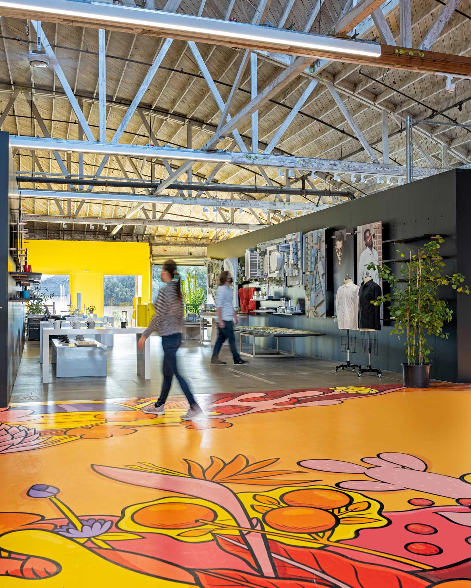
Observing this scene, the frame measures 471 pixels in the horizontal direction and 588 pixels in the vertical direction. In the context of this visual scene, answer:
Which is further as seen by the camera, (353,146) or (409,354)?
(353,146)

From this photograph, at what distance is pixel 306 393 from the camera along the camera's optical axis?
6678mm

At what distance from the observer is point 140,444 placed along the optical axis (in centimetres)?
428

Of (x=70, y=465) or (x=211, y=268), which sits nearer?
(x=70, y=465)

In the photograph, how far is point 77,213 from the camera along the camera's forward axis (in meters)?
19.1

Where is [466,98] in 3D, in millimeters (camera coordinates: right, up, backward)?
(4544, 3853, -10728)

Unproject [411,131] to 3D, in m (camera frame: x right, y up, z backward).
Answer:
(2.75, 2.55, -8.56)

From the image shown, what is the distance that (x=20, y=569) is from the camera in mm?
2313

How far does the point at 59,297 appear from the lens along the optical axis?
73.4ft

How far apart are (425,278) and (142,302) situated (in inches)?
670

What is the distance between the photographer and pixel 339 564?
2346 mm

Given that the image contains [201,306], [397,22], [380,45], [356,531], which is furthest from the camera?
[201,306]

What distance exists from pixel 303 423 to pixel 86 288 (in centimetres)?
1885

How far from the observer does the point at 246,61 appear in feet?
26.6

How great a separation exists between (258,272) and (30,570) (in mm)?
11978

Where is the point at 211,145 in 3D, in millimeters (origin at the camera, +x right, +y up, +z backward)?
(-441, 2766, -10118)

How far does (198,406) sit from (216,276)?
12.6 m

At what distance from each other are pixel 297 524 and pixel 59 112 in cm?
1459

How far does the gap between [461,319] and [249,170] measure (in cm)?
1084

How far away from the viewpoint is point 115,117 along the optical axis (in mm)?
15092

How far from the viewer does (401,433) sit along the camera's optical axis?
15.3ft

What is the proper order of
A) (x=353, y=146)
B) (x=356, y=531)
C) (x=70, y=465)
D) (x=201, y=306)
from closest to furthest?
1. (x=356, y=531)
2. (x=70, y=465)
3. (x=353, y=146)
4. (x=201, y=306)

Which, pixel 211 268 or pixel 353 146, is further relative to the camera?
pixel 211 268
